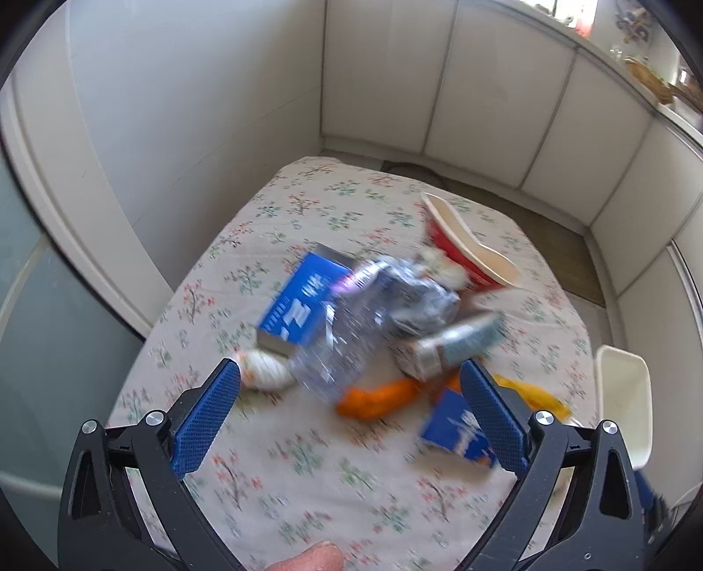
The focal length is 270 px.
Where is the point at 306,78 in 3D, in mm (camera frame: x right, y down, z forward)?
(-139, -652, 655)

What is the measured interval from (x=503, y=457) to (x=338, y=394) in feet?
0.614

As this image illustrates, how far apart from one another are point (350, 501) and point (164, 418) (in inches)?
8.44

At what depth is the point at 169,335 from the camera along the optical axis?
26.9 centimetres

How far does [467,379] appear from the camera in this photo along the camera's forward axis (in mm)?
98

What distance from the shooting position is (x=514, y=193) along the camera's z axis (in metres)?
0.885

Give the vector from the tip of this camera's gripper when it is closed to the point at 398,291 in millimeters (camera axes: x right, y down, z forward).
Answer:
(46, -31, 127)

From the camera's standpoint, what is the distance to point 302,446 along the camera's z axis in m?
0.222

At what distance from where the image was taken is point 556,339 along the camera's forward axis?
1.002ft

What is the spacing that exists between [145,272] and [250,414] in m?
0.211

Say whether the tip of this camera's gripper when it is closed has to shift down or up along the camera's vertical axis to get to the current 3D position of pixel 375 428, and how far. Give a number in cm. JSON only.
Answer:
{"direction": "down", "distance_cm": 10.2}

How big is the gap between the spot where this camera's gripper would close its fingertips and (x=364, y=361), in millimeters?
145

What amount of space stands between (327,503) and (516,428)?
214 mm

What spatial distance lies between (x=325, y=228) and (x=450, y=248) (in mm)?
177

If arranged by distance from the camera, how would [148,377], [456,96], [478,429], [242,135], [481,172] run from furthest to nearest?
[481,172] > [456,96] > [242,135] > [148,377] > [478,429]

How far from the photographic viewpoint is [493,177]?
0.863 meters

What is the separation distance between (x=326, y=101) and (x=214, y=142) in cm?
56.8

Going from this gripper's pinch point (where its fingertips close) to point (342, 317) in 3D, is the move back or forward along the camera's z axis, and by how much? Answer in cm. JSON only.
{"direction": "forward", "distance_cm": 12.3}

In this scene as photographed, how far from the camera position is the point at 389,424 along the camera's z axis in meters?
0.240

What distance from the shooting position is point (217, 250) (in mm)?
344

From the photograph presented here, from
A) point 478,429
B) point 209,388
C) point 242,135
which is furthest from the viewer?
point 242,135

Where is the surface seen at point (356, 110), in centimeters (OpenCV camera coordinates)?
(2.0, -63.1, 81.7)

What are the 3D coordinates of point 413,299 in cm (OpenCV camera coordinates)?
(5.8, 1.1, 24.9)

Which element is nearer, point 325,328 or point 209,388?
point 209,388

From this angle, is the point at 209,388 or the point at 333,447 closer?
the point at 209,388

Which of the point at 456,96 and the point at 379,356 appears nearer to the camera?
the point at 379,356

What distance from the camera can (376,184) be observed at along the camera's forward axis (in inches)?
16.94
